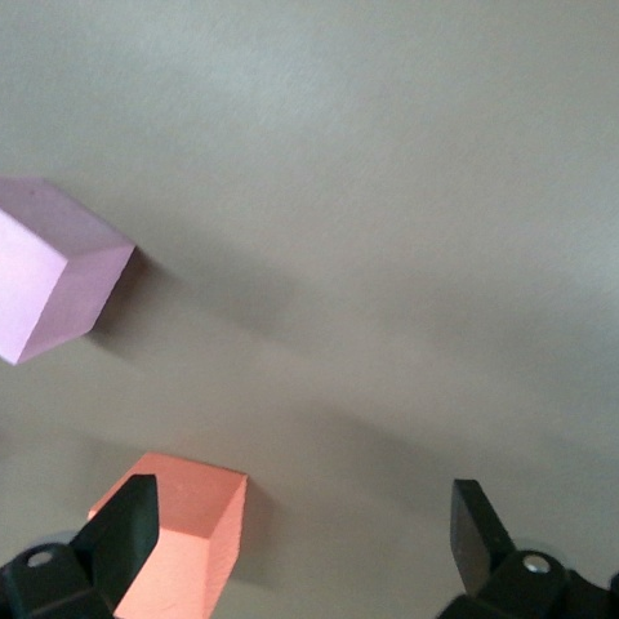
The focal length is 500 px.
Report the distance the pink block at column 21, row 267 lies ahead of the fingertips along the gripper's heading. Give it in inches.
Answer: 2.2 inches
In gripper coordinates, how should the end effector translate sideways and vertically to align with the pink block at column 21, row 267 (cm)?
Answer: left by 12.6 centimetres / up by 7.8 centimetres
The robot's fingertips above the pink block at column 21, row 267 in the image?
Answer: no
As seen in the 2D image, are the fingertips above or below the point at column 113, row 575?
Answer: above
